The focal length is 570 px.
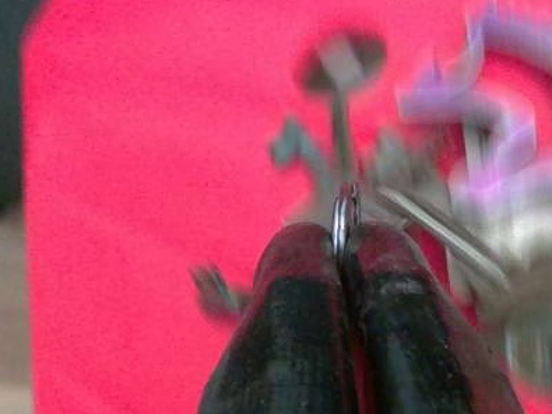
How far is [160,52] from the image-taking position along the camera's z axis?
0.228 m

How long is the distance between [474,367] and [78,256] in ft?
0.608

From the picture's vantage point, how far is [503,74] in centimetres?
15.1

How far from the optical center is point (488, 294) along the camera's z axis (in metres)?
0.122

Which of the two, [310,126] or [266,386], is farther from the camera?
[310,126]

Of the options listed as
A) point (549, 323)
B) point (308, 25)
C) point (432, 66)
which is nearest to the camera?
point (549, 323)

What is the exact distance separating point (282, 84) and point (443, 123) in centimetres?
6.0

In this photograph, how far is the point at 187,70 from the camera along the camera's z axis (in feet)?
0.715

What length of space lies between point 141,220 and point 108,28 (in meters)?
0.091

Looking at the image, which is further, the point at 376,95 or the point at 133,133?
the point at 133,133

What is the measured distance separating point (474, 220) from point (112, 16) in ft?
0.602

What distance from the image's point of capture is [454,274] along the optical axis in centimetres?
12.5

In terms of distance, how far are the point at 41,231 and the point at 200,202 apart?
0.251ft

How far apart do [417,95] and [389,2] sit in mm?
37

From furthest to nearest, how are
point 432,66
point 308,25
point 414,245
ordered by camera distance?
point 308,25
point 432,66
point 414,245

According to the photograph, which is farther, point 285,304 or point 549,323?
point 549,323

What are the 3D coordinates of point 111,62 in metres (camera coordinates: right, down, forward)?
(-0.068, -0.060, 0.240)

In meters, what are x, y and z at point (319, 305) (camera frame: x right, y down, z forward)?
(0.005, 0.011, 0.065)

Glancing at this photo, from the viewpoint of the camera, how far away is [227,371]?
0.200 feet

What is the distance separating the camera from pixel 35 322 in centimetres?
21.6

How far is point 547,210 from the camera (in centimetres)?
12.8

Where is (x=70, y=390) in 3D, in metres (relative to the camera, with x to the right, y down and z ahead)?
(-0.071, 0.064, 0.201)

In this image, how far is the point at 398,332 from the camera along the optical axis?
0.062 meters
